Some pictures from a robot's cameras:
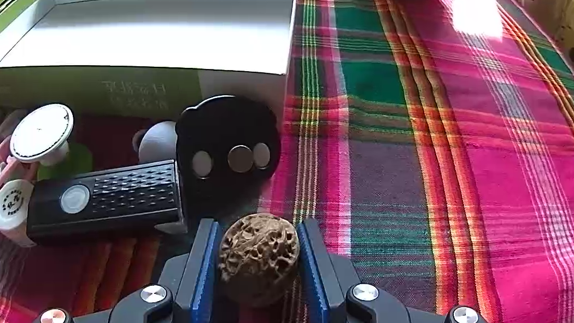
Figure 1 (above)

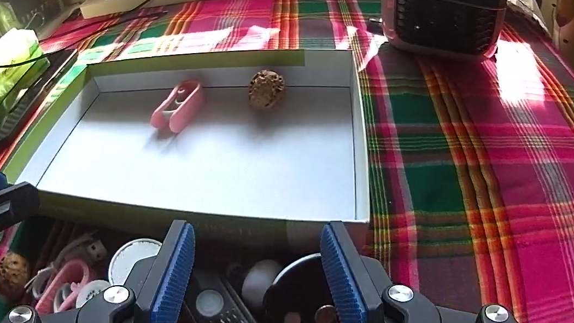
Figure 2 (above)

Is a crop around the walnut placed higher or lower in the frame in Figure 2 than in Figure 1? higher
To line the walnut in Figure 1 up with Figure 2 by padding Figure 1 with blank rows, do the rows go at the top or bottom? bottom
